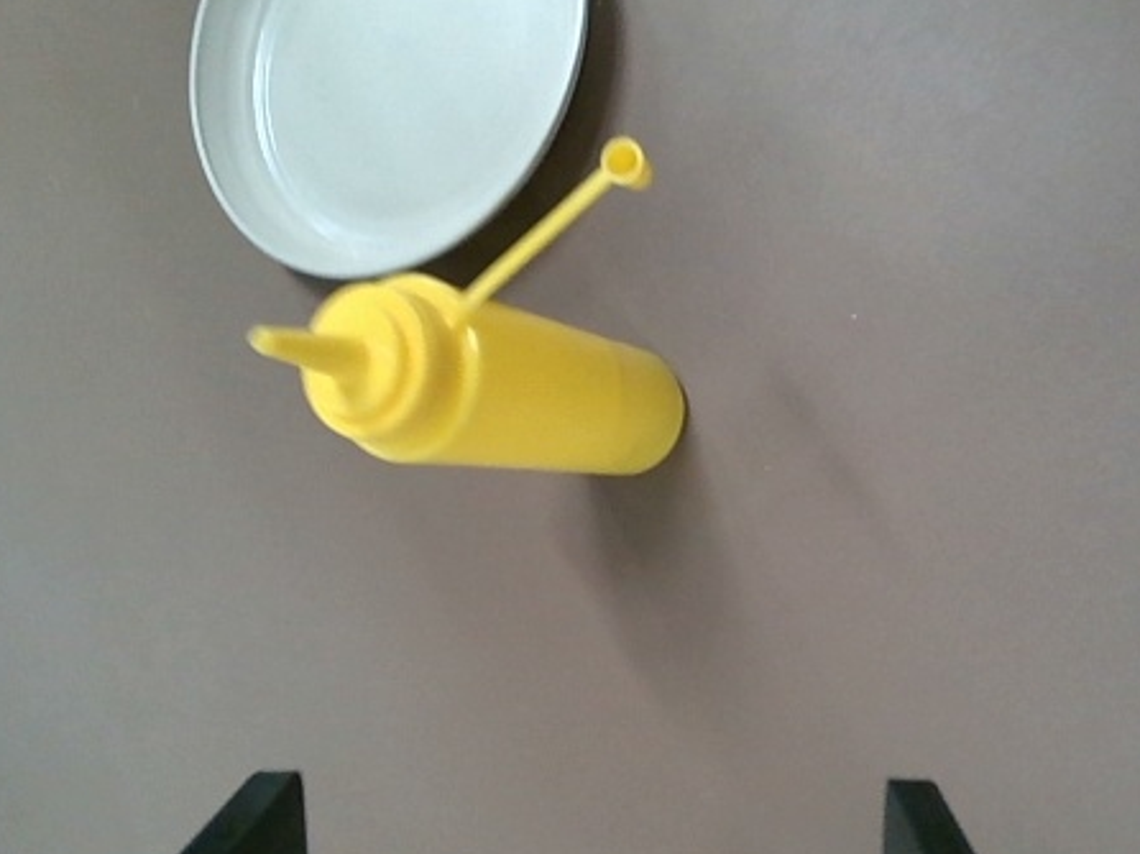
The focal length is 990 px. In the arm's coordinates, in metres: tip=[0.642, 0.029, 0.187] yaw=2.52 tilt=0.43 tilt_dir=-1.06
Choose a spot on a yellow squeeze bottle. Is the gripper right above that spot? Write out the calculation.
Yellow squeeze bottle: at (425, 372)
Where the gripper would land: (842, 646)
Error right in the picture ≈ -0.065 m
Error up in the picture ≈ 0.080 m
Picture right, in the arm's axes = (cos(yaw), sin(yaw)) = (cos(2.52), sin(2.52)) = (-0.813, 0.582)
Picture up, in the arm's axes = (-sin(yaw), cos(yaw)) = (-0.582, -0.813)
Move = error right × picture right + error up × picture up = -0.065 × (-0.813, 0.582) + 0.080 × (-0.582, -0.813) = (0.006, -0.103) m
Target = tip + move = (0.642, 0.029) + (0.006, -0.103) = (0.648, -0.074) m
Length of the move = √(0.006² + (-0.103)²) = 0.103 m
Lined up (within 0.02 m)? 0.103 ≥ 0.02, so no
